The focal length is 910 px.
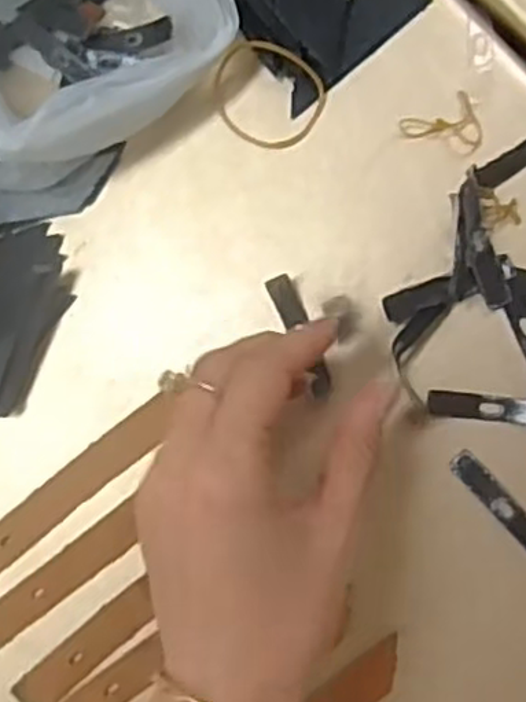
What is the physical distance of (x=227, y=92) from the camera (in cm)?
38.2

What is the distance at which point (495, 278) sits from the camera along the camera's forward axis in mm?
359

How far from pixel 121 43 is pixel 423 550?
0.24 meters

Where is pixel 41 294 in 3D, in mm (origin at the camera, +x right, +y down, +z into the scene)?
(-92, -24, 377)

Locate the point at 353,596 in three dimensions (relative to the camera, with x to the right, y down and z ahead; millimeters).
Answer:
(36, 97, 364)

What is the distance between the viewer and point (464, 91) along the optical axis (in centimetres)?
36.6

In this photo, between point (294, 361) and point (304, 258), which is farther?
point (304, 258)

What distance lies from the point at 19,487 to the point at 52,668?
76mm

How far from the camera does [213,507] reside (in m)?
0.27

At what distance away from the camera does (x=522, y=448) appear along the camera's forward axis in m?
0.36

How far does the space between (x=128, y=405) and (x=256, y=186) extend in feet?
0.35

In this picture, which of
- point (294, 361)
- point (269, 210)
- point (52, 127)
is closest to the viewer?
point (294, 361)

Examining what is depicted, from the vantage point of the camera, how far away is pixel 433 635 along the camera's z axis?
36.1 centimetres

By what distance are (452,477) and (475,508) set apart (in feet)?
0.05

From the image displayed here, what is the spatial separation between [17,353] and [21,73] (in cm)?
12.5

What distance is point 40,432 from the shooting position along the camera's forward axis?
0.39 metres

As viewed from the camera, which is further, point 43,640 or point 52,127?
point 43,640

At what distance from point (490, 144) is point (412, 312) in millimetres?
76

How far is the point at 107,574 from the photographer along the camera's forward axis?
0.38 m

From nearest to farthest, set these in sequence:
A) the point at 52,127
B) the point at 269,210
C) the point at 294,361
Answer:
the point at 294,361 < the point at 52,127 < the point at 269,210

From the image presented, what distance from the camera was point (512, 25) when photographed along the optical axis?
0.37 meters

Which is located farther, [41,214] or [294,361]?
[41,214]

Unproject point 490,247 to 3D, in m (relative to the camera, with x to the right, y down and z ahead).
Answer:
(0.090, -0.041, 0.356)
